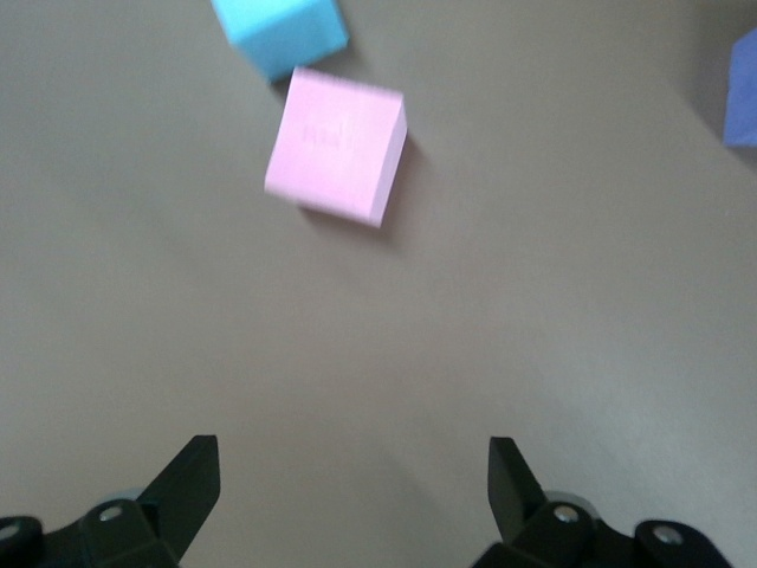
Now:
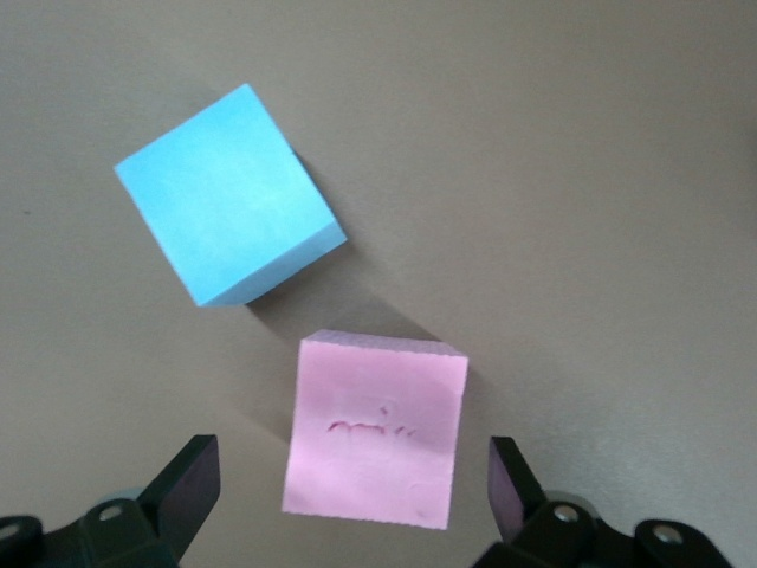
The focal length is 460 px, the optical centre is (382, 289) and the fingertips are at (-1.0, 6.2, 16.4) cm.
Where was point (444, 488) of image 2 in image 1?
[372, 181]
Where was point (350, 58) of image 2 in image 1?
out of view
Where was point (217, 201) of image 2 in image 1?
out of view
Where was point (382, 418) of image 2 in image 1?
[339, 130]
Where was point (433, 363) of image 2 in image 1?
[378, 102]
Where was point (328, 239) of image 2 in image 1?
[328, 23]
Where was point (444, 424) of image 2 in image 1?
[379, 142]
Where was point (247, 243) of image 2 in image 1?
out of view
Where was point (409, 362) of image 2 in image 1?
[362, 99]
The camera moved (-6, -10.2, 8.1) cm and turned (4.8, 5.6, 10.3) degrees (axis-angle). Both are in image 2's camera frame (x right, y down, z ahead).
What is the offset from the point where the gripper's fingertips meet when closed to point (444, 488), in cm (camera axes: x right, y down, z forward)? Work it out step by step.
In image 1: (372, 181)
Lens distortion: small
With the camera's turn undone = (372, 181) rotated by (-4.8, -5.6, -10.3) degrees = (312, 228)
Parallax in y = 228 - 488 = -260 px
Pixels from centre = 228 - 289 = -61 px
Depth = (focal length * move down - pixels from centre * move ahead) / parallax = (460 * (-10.2) - (-61) * 8.1) / (-260) = (-4692 - (-494.1)) / (-260) = -4197.9 / (-260) = 16.1 cm
Right of the camera = (x - centre x) * depth / focal length = (444 - 382) * 16.1 / 460 = 2.2 cm
Down from the camera = (y - centre y) * depth / focal length = (488 - 289) * 16.1 / 460 = 7.0 cm
From the fingertips = (right, down, depth) - fingertips = (2.2, 7.0, 16.1) - (-1.0, 6.2, 16.4) = (3.2, 0.8, -0.3) cm
Between the fingers? maybe
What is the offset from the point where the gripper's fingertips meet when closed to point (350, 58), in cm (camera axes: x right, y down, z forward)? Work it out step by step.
In image 1: out of view, so can't triangulate
Depth by eye: about 22.7 cm
Right of the camera = (x - centre x) * depth / focal length = (350 - 382) * 22.7 / 460 = -1.6 cm
Down from the camera = (y - centre y) * depth / focal length = (58 - 289) * 22.7 / 460 = -11.4 cm
From the fingertips = (right, down, depth) - fingertips = (-1.6, -11.4, 22.7) - (-1.0, 6.2, 16.4) = (-0.6, -17.6, 6.3) cm
Between the fingers? no
